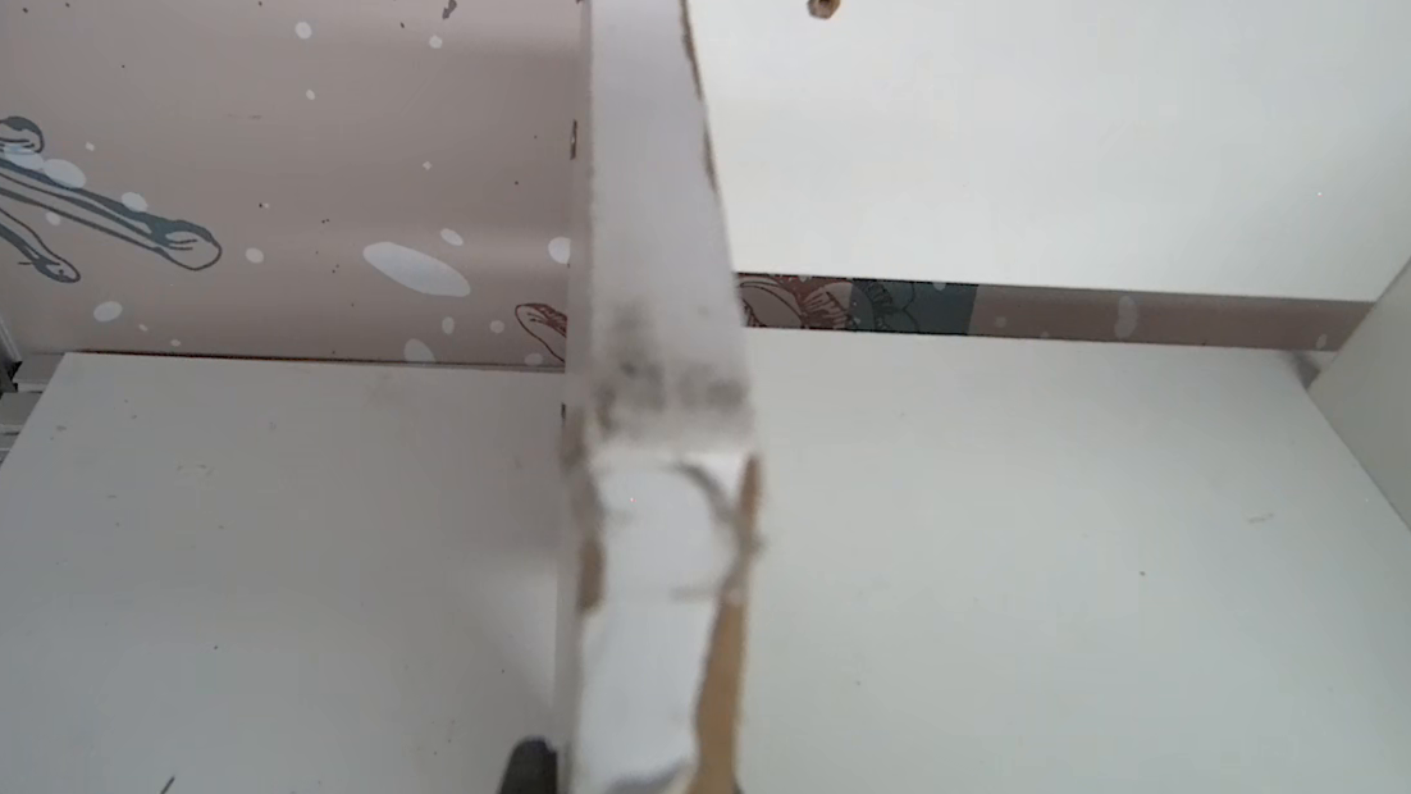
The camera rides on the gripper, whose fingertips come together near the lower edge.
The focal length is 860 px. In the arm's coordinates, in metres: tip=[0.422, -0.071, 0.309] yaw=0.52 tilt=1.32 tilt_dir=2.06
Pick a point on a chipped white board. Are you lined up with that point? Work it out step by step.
Chipped white board: at (1172, 77)
Going straight down, the gripper lands at: (633, 786)
Error right in the image ≈ 0.097 m
Error up in the image ≈ 0.105 m
Image right, in the arm's axes = (cos(yaw), sin(yaw)) = (cos(0.52), sin(0.52)) = (0.868, 0.497)
Image up, in the arm's axes = (-sin(yaw), cos(yaw)) = (-0.497, 0.868)
Move = error right × image right + error up × image up = 0.097 × (0.868, 0.497) + 0.105 × (-0.497, 0.868) = (0.032, 0.139) m
Goal = tip + move = (0.422, -0.071) + (0.032, 0.139) = (0.454, 0.068) m
Length of the move = √(0.032² + 0.139²) = 0.143 m
Lined up (within 0.02 m)? 0.143 ≥ 0.02, so no
